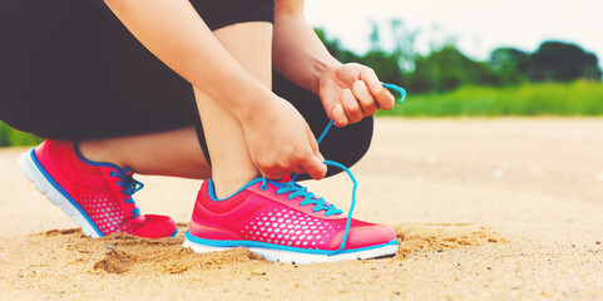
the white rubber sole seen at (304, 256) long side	26 centimetres
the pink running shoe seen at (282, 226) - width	10 centimetres
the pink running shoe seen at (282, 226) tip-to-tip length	25 centimetres
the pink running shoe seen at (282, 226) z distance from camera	107 centimetres
